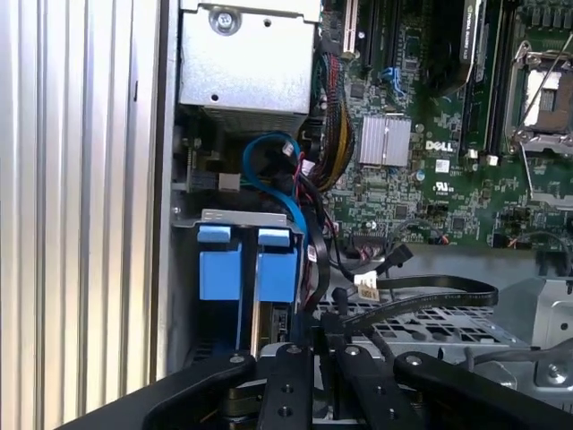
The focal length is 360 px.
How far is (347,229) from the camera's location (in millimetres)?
328

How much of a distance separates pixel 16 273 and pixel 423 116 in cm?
40.7

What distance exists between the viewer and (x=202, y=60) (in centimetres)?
16.6

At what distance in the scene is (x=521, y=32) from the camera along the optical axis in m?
0.32

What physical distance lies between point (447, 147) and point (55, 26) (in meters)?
0.37

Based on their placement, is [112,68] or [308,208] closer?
[308,208]

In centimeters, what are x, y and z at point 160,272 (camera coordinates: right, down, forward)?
(-6.2, 2.6, 17.3)

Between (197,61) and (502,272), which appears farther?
(502,272)

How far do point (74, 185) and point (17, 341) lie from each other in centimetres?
16.1

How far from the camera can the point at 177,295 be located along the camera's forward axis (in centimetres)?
21.3

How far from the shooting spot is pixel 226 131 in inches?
9.54

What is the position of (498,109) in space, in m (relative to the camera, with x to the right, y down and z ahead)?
(0.193, -0.100, 0.321)

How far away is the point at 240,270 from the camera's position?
18.8 cm

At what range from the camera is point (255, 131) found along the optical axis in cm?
23.3

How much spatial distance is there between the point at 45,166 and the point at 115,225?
8.2cm

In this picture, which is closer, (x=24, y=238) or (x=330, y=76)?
(x=330, y=76)

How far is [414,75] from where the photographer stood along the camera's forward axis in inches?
12.44

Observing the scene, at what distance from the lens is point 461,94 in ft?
1.05

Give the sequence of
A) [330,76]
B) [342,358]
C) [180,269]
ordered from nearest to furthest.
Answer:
1. [342,358]
2. [180,269]
3. [330,76]

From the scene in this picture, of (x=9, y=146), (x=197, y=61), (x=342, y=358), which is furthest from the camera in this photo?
(x=9, y=146)

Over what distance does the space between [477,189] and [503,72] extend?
0.11 meters

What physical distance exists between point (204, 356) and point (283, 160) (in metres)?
0.16

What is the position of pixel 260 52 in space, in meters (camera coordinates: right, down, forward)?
(-0.012, -0.079, 0.168)
